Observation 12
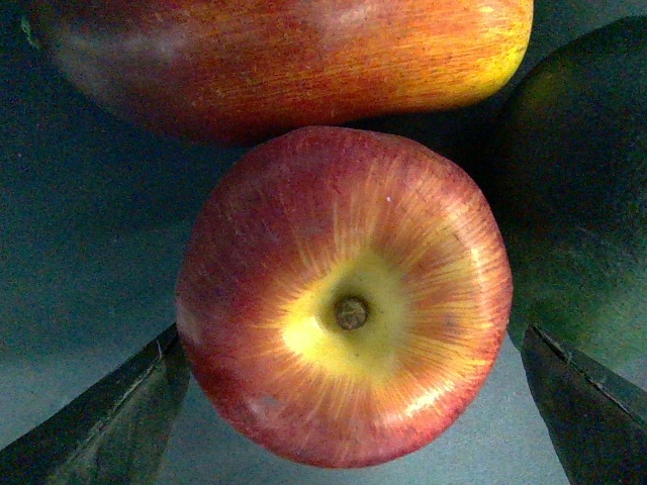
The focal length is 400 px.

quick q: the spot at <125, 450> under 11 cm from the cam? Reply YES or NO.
YES

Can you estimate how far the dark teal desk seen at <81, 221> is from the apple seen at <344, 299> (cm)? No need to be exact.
11 cm

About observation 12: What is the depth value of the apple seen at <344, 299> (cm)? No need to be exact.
8 cm

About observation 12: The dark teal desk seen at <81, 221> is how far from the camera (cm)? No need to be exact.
14 cm

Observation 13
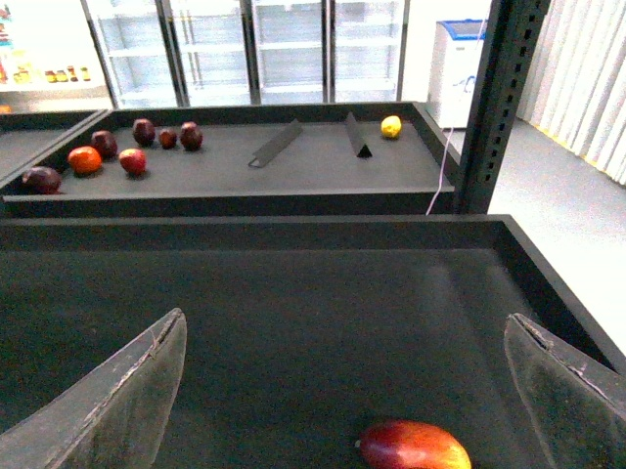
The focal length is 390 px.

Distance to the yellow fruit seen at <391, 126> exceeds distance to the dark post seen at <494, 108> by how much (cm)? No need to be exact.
62 cm

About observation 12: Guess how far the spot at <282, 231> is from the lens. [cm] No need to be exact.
7 cm

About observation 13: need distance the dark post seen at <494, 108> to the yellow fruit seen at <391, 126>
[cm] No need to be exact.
64 cm

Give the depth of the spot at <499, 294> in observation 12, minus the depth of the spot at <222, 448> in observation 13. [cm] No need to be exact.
-40 cm

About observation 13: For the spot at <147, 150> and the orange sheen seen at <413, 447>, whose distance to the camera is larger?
the spot at <147, 150>

